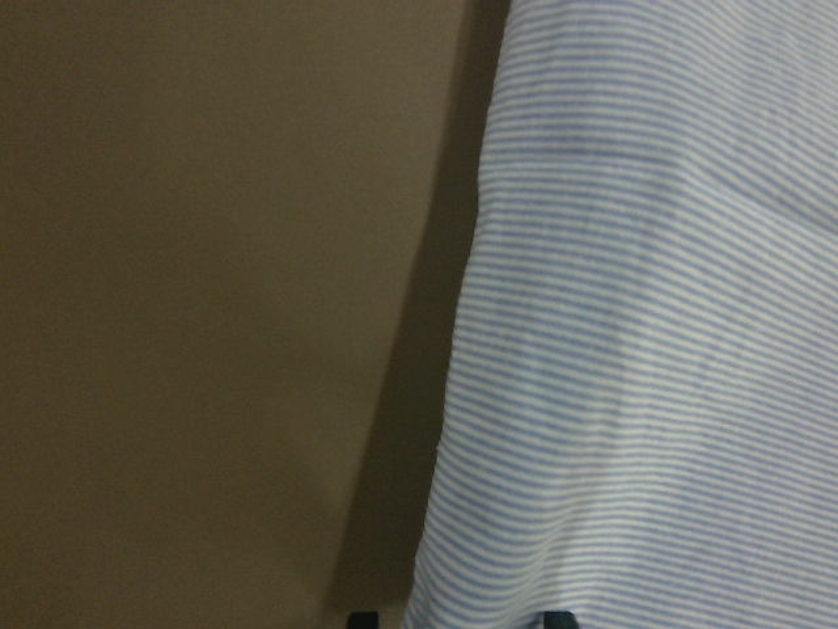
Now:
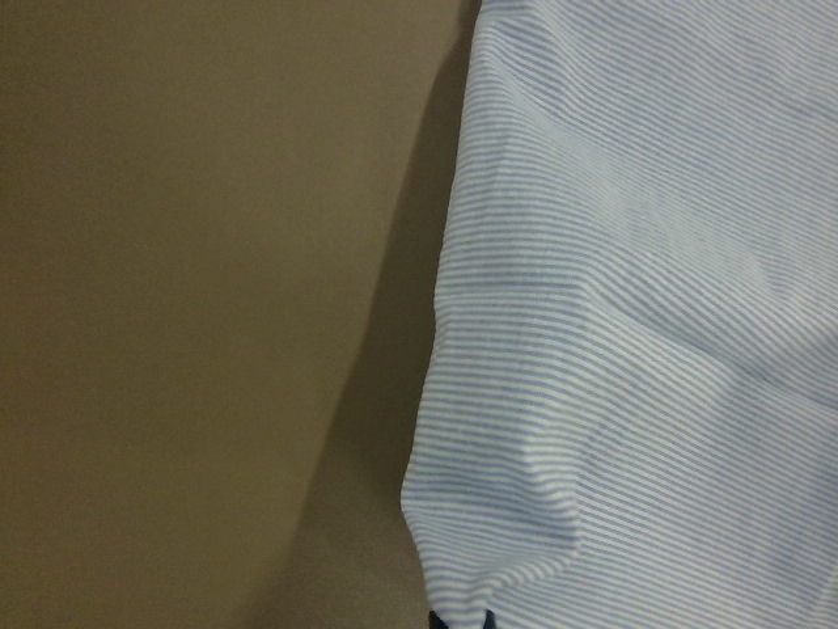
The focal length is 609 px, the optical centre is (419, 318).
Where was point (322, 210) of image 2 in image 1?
[332, 31]
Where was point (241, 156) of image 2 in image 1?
out of view
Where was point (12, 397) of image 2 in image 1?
out of view
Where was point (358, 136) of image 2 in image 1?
out of view
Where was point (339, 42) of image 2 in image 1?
out of view
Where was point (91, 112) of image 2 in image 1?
out of view
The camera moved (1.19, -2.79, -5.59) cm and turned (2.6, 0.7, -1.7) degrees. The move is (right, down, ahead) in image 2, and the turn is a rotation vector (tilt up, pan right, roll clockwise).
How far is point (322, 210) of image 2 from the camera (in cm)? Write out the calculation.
In image 1: (332, 31)
Lens distortion: small
Without the rotation = (332, 31) rotated by (-2.6, -0.7, 1.7) degrees = (334, 61)
Parallax in y = 61 - 210 = -149 px
Pixels from centre = 61 - 318 = -257 px
Depth = (focal length * move down - pixels from centre * move ahead) / parallax = (609 * (-2.79) - (-257) * (-5.59)) / (-149) = (-1699.11 - 1436.63) / (-149) = -3135.74 / (-149) = 21.0 cm
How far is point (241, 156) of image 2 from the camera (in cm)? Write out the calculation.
In image 1: out of view, so can't triangulate
Depth by eye: about 20.5 cm
